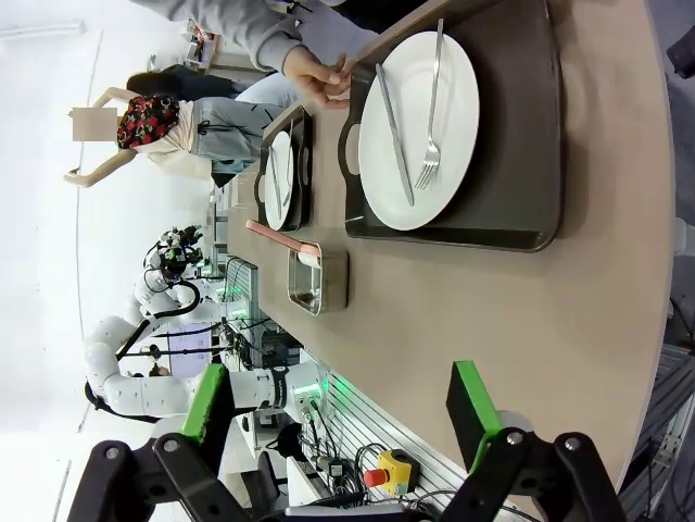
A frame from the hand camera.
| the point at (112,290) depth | 395cm |
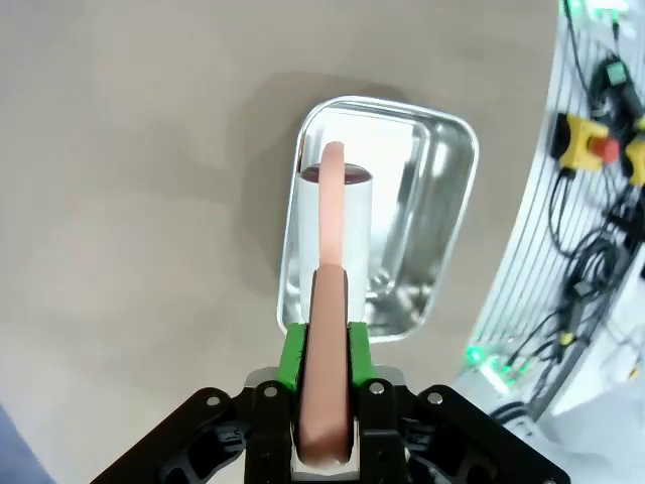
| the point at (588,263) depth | 62cm |
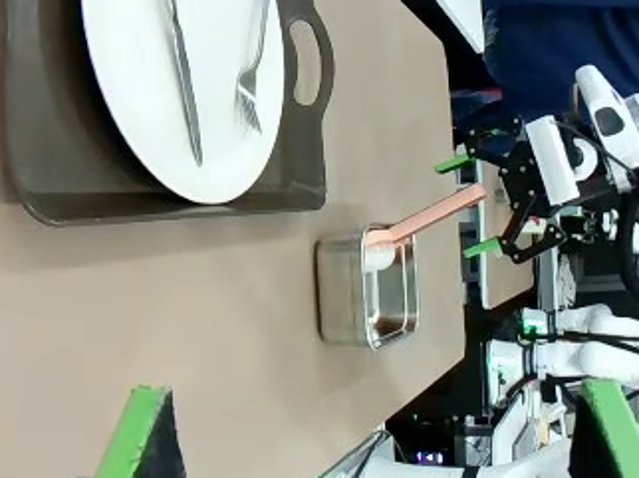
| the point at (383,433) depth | 128cm |
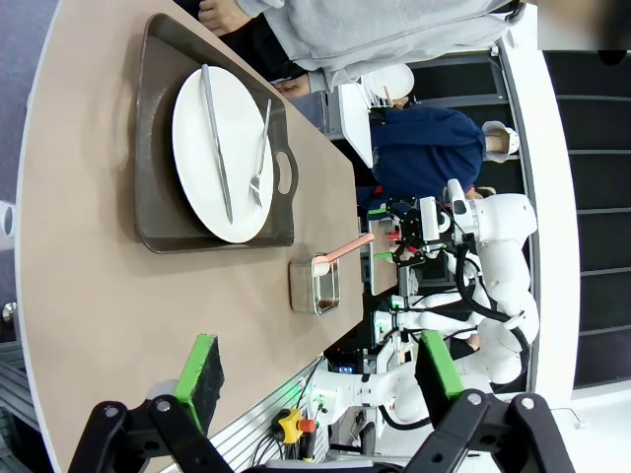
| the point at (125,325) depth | 32cm |
